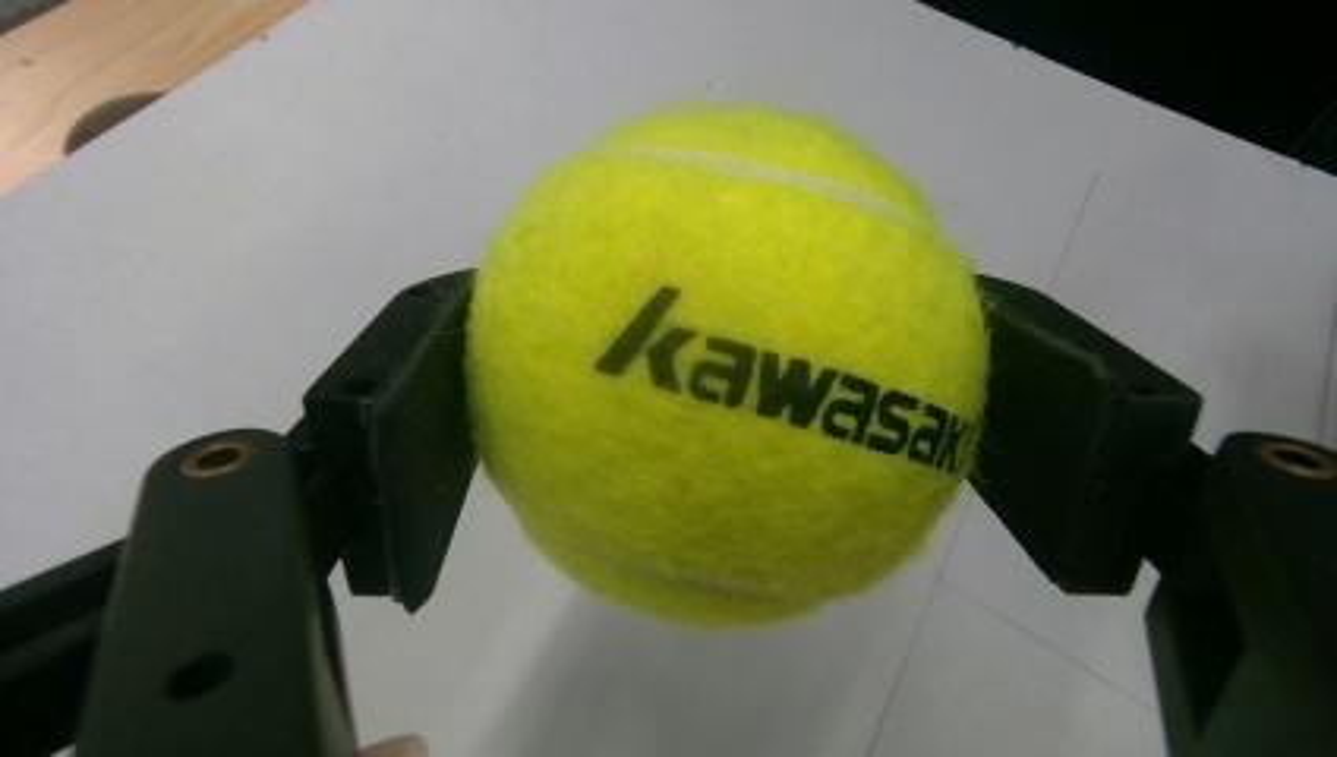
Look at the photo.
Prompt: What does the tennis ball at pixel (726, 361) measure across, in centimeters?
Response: 6.8 cm

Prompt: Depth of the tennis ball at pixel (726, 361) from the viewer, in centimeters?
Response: 7.7 cm

